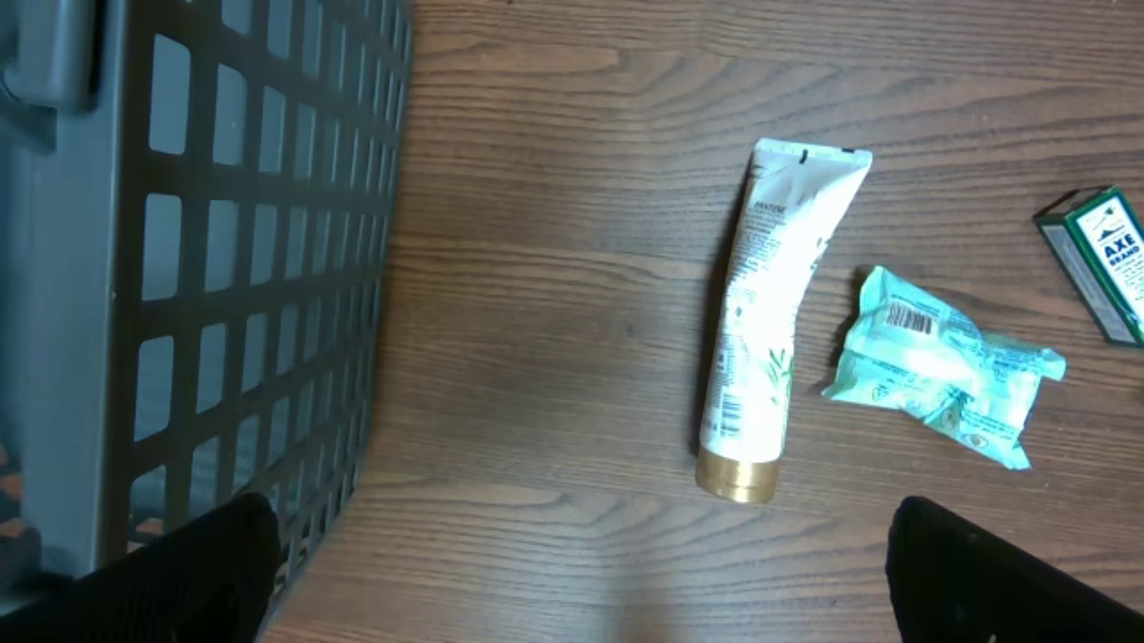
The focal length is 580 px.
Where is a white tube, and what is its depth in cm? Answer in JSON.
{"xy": [805, 181], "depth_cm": 30.9}
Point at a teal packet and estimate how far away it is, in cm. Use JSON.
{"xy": [942, 372], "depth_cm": 32.1}
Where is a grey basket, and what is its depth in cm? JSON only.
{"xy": [201, 211], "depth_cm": 15.5}
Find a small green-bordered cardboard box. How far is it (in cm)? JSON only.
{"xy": [1091, 224], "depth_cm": 31.9}
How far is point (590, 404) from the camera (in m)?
0.381
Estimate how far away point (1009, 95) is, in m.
0.340
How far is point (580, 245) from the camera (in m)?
0.367
